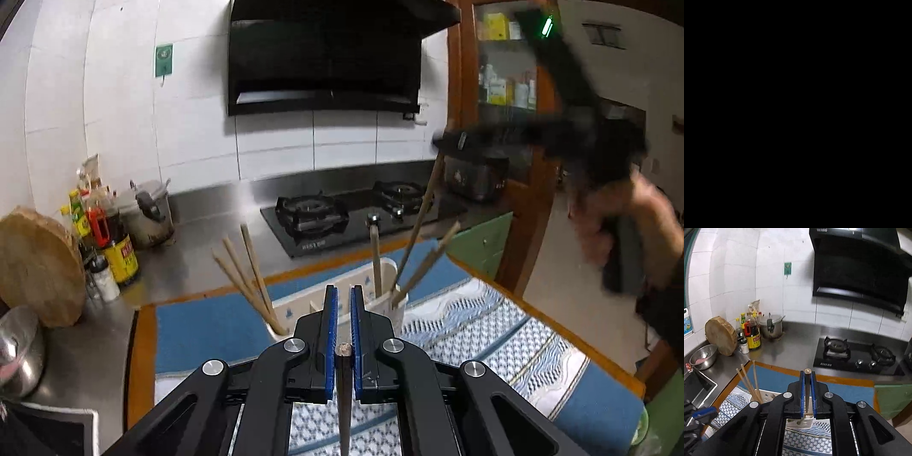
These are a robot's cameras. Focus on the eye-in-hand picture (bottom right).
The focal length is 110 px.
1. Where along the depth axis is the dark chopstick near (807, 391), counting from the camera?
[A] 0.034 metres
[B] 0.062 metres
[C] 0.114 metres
C
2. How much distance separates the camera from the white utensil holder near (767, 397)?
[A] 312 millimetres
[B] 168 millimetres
A
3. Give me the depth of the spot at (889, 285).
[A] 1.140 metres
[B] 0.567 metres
B
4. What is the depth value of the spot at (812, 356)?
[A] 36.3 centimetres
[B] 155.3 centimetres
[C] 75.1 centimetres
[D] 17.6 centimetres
C
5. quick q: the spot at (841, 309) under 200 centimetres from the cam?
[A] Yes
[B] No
A
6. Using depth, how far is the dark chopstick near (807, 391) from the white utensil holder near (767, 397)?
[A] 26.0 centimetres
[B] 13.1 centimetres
A
